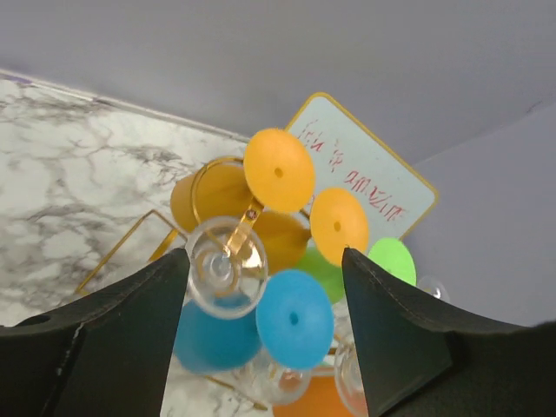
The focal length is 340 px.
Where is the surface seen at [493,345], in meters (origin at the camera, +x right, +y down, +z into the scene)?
(0.029, 0.018, 0.046)

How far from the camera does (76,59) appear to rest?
0.508 metres

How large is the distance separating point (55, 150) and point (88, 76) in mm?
133

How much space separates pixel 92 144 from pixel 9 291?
0.804ft

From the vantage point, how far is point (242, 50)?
1.705 feet

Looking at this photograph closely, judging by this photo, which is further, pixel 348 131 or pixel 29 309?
pixel 348 131

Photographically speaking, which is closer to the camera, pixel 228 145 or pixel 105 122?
pixel 105 122

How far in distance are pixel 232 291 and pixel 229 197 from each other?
4.31 inches

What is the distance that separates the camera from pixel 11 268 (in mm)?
434

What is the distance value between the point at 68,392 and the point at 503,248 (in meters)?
0.950

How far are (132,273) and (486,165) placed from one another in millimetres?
855

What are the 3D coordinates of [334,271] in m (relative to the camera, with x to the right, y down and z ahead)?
(0.061, 0.067, 0.387)

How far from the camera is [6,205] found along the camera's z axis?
0.452 metres

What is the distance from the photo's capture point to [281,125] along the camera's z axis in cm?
74.2

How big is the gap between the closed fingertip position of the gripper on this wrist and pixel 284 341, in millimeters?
124

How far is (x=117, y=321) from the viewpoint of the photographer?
0.084m

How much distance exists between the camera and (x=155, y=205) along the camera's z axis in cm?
57.8

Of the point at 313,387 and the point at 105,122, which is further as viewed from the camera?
the point at 105,122

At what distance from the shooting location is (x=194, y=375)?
0.526 metres

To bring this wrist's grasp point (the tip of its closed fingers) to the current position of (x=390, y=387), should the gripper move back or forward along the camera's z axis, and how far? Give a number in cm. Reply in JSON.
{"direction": "back", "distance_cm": 6.2}

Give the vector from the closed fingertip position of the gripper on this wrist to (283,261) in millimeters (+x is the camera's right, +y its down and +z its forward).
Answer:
(10, 35, 222)

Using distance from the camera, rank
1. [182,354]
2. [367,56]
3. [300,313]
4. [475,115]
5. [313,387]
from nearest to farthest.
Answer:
[300,313], [182,354], [313,387], [367,56], [475,115]

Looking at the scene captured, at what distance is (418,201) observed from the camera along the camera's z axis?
2.253 ft

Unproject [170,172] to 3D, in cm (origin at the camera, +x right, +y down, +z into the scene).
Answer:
(-20.0, -7.3, 61.6)

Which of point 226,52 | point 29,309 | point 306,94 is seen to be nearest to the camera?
point 29,309

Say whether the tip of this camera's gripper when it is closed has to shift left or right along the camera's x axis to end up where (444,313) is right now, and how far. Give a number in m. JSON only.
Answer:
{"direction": "right", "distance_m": 0.044}

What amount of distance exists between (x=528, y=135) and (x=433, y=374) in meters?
0.940
